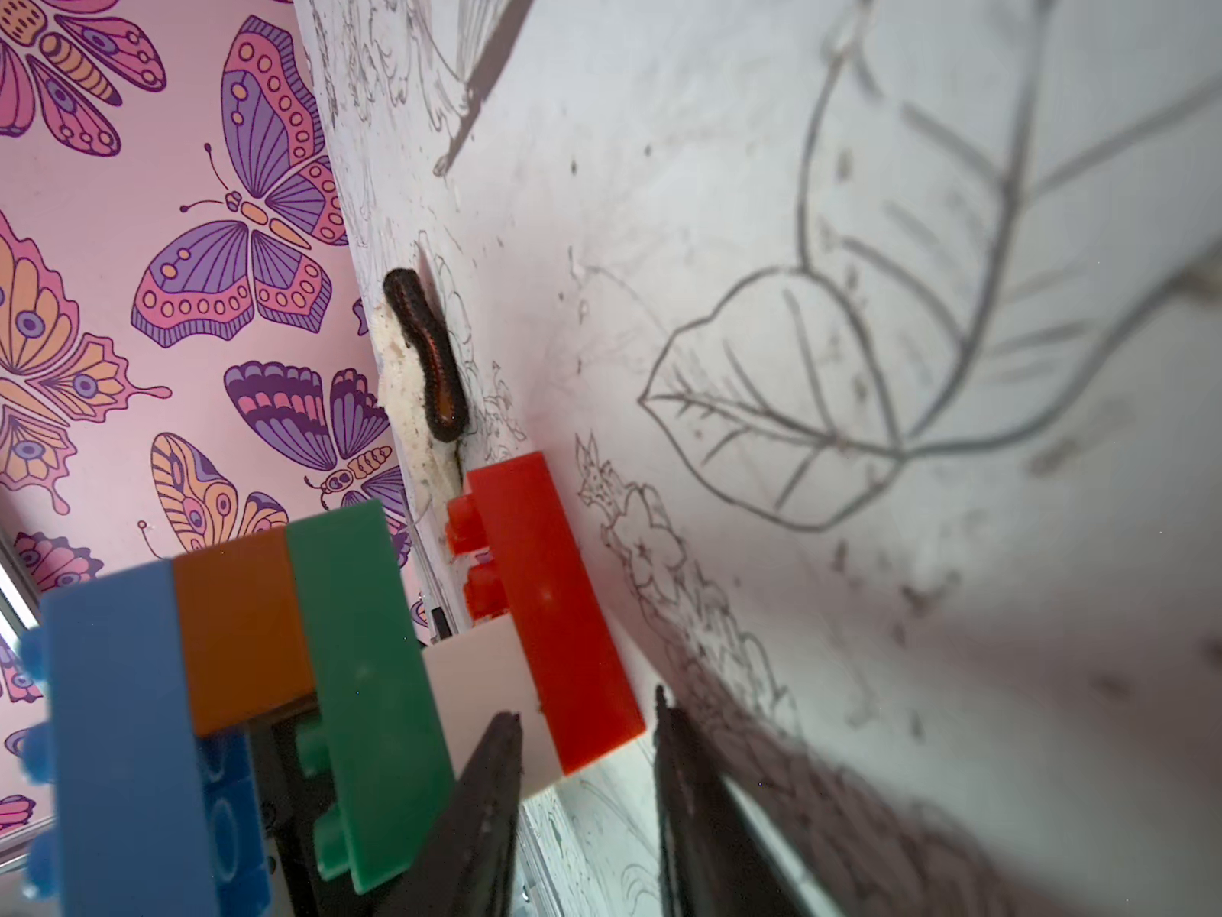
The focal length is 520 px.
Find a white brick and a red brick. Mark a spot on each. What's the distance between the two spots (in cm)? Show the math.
White brick: at (476, 691), depth: about 10.3 cm
Red brick: at (549, 602), depth: about 11.2 cm
Difference across the image: about 2.0 cm
Depth difference = 11.2 - 10.3 = 0.9 cm
Distance = sqrt(difference across the image^2 + depth difference^2) = sqrt(2.0^2 + 0.9^2) = 2.2 cm
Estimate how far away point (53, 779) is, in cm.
8.4
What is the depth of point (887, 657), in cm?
4.9
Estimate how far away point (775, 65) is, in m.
0.045
